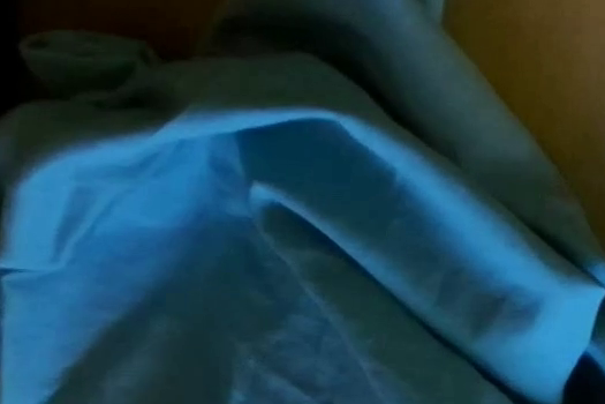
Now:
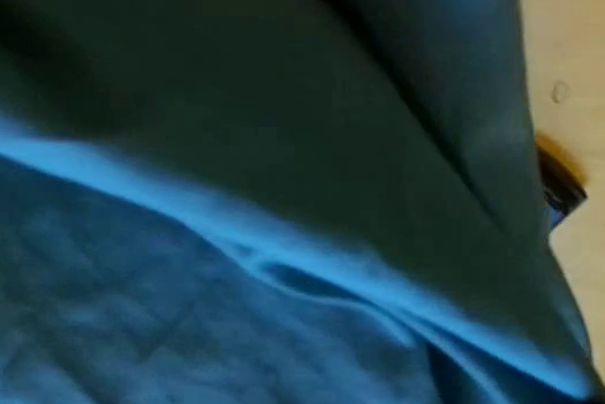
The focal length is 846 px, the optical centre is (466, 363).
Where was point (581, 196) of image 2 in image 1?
out of view
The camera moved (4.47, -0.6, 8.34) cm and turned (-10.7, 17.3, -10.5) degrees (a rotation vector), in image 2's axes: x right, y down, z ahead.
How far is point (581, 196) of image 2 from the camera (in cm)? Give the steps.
In image 1: out of view, so can't triangulate
Estimated depth ≈ 56.4 cm
